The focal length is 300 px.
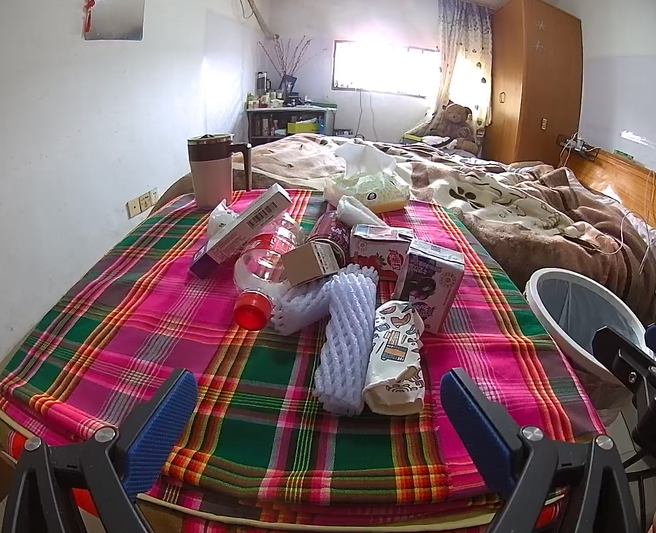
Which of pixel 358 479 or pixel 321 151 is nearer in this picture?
pixel 358 479

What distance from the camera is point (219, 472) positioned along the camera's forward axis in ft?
0.45

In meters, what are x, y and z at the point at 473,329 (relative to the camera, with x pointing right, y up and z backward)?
(0.146, -0.061, -0.270)

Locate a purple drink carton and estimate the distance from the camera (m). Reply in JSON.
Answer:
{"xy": [430, 279], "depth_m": 0.240}

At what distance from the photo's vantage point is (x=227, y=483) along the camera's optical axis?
131mm

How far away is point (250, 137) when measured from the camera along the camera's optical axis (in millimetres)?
2458

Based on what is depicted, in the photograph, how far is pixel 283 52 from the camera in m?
2.34

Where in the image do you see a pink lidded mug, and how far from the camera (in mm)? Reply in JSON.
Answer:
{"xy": [212, 170], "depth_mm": 488}

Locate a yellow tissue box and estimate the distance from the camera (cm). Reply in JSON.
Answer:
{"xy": [379, 190], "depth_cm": 49.4}

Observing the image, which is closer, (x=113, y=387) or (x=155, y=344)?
(x=113, y=387)

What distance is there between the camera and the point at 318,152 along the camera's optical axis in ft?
4.04

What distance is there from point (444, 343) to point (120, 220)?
1513 mm

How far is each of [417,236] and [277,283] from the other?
0.27 meters

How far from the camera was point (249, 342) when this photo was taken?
24.3cm

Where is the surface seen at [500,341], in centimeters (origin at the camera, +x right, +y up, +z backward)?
(16.7, -7.0, -24.8)

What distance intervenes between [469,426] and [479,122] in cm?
292.8

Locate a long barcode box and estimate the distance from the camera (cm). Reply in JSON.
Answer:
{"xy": [246, 226], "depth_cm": 30.5}

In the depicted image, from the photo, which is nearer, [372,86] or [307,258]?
[307,258]

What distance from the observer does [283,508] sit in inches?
4.82

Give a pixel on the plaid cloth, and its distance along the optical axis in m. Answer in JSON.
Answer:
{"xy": [188, 333], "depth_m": 0.248}

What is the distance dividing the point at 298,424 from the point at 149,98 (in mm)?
1702

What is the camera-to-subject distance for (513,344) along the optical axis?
0.24 m

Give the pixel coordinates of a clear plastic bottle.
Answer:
(265, 265)
